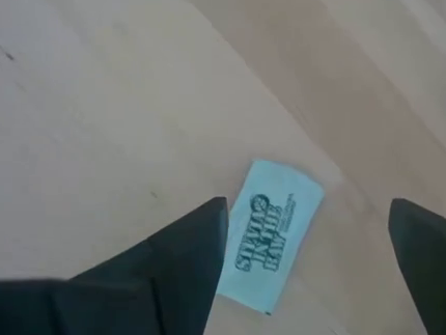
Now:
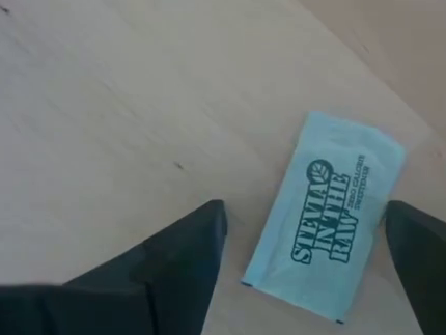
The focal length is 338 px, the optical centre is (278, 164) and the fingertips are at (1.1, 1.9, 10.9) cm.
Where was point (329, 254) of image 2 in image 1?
[264, 264]
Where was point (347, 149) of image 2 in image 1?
[281, 188]
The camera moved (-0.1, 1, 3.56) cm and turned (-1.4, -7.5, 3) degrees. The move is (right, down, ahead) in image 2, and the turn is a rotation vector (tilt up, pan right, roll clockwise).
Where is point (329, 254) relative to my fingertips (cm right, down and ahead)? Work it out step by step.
In image 1: (264, 264)
Lens distortion: small
With the camera's turn undone = (264, 264) rotated by (1.4, 7.5, -3) degrees = (313, 255)
Parallax in x = 313 - 329 = -16 px
Pixels from centre = 313 - 278 = 35 px
Depth = (focal length * move right - pixels from centre * move ahead) / parallax = (338 * (-0.1) - 35 * 3.56) / (-16) = (-33.8 - 124.6) / (-16) = -158.4 / (-16) = 9.9 cm
Right of the camera = (x - centre x) * depth / focal length = (329 - 278) * 9.9 / 338 = 1.5 cm
Down from the camera = (y - centre y) * depth / focal length = (254 - 164) * 9.9 / 338 = 2.6 cm
From the fingertips = (right, down, depth) - fingertips = (1.5, 2.6, 9.9) - (1.1, 1.9, 10.9) = (0.4, 0.7, -1.0) cm
Would the fingertips close on that exact spot? yes
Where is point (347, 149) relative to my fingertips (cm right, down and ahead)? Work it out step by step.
In image 1: (281, 188)
Lens distortion: small
With the camera's turn undone = (281, 188) rotated by (1.4, 7.5, -3) degrees = (327, 179)
Parallax in y = 179 - 149 = 30 px
Pixels from centre = 179 - 164 = 15 px
Depth = (focal length * move down - pixels from centre * move ahead) / parallax = (338 * 1 - 15 * 3.56) / 30 = (338 - 53.4) / 30 = 284.6 / 30 = 9.5 cm
Right of the camera = (x - centre x) * depth / focal length = (347 - 278) * 9.5 / 338 = 1.9 cm
Down from the camera = (y - centre y) * depth / focal length = (149 - 164) * 9.5 / 338 = -0.4 cm
From the fingertips = (right, down, depth) - fingertips = (1.9, -0.4, 9.5) - (1.1, 1.9, 10.9) = (0.8, -2.3, -1.4) cm
Would the fingertips close on that exact spot? no
